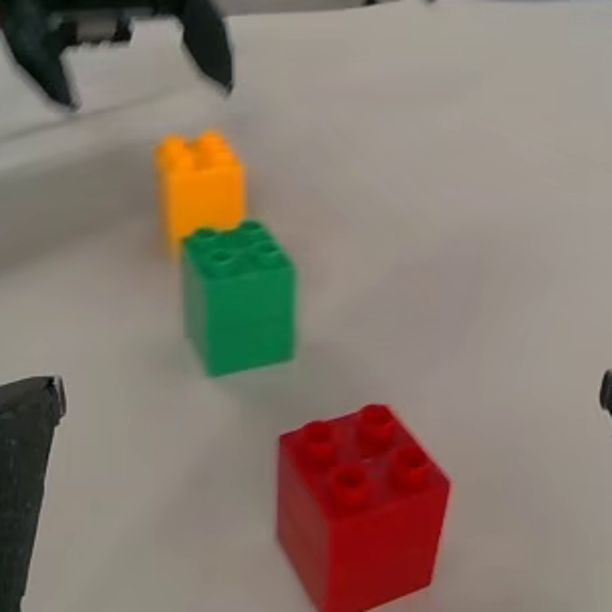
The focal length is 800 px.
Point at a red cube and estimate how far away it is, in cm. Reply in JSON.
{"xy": [361, 510], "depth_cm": 17.7}
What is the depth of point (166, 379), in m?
0.275
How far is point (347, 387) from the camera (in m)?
0.275
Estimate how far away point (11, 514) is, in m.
0.085
